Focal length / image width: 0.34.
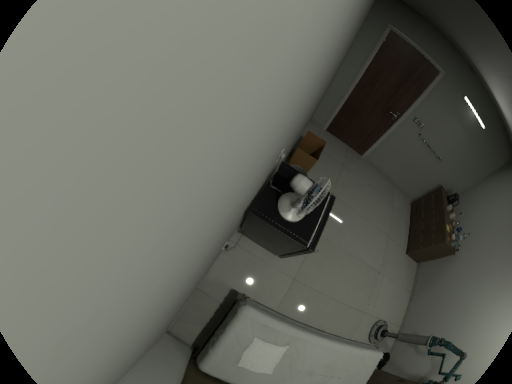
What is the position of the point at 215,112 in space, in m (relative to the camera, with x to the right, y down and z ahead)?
(-0.040, -0.078, 0.157)

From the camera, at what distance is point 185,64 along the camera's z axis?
3.33 inches

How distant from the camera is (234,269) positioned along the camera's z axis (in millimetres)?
1622

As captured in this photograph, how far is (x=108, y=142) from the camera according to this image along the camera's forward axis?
0.07 m

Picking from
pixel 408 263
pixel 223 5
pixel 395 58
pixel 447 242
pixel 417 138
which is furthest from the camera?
pixel 408 263

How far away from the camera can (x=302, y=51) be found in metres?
0.25

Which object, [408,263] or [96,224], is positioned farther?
[408,263]

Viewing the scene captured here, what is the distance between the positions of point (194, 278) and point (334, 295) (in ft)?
5.48

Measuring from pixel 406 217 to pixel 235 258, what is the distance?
119.03 inches

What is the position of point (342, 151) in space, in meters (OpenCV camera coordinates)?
(1.418, -0.664, 2.591)

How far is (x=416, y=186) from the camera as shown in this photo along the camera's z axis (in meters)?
2.26

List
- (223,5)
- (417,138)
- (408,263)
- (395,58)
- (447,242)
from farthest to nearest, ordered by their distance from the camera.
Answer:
(408,263) > (417,138) > (447,242) > (395,58) > (223,5)

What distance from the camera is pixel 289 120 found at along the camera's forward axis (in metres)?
0.62

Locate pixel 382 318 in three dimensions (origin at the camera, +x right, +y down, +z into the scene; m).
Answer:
(1.790, 1.790, 1.561)

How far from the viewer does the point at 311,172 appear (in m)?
2.28

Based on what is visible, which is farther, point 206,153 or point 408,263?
point 408,263

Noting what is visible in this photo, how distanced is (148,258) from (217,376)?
1481 millimetres

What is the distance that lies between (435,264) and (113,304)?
3.58m

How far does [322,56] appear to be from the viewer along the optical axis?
41.9 cm

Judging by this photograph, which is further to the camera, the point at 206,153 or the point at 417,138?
the point at 417,138

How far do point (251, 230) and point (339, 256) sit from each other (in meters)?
1.22

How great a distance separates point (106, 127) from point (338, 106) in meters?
2.82

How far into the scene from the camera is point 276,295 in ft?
5.17
